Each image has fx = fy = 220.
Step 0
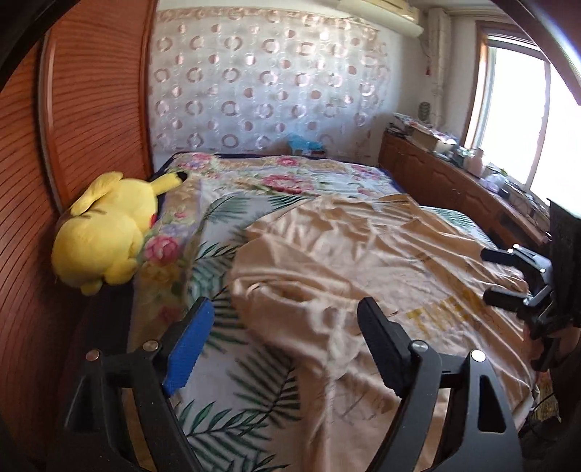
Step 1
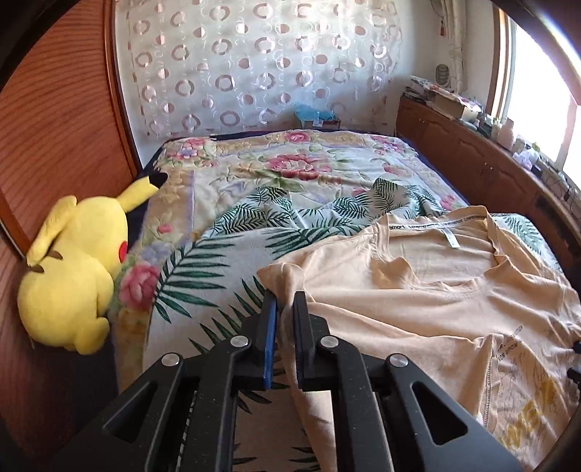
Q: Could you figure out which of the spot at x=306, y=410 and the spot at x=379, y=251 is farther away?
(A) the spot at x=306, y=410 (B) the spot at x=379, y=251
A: B
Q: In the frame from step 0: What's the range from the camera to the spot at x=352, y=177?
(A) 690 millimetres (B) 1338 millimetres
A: B
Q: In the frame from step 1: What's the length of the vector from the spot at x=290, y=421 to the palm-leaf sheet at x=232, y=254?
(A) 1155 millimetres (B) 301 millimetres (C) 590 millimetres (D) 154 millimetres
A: D
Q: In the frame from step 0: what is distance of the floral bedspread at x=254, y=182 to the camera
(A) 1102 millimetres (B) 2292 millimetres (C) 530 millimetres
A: A
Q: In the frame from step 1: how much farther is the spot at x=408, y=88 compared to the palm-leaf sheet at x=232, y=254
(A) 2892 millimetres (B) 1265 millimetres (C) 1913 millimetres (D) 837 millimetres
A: B
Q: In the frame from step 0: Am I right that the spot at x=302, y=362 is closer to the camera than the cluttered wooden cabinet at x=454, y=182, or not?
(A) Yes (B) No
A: A
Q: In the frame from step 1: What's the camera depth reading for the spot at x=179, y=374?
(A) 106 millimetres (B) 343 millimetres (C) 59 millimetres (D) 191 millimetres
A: C
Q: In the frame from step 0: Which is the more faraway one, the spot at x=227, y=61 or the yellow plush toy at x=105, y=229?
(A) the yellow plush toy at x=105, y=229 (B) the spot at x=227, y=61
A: B
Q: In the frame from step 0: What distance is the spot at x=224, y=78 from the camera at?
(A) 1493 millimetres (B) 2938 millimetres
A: A
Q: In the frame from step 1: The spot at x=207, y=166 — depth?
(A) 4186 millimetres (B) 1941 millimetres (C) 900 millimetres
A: C
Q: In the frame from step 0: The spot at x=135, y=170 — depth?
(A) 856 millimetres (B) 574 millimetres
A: A
